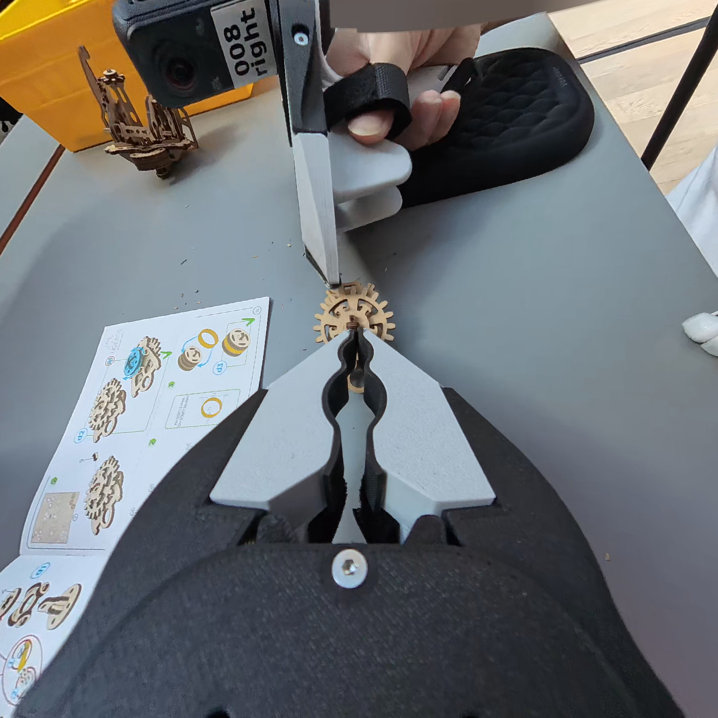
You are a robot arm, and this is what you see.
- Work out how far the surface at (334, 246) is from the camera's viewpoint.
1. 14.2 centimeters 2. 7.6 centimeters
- 1
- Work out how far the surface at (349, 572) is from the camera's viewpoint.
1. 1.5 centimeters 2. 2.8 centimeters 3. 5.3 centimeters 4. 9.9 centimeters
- 3
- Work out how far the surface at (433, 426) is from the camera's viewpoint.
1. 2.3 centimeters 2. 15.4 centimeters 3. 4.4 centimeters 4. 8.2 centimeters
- 4
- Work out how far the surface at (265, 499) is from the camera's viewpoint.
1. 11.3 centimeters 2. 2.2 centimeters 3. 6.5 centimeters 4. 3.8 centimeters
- 3
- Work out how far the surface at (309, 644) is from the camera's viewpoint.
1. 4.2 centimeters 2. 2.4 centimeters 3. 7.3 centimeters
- 1
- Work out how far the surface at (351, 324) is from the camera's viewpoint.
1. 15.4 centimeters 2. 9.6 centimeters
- 1
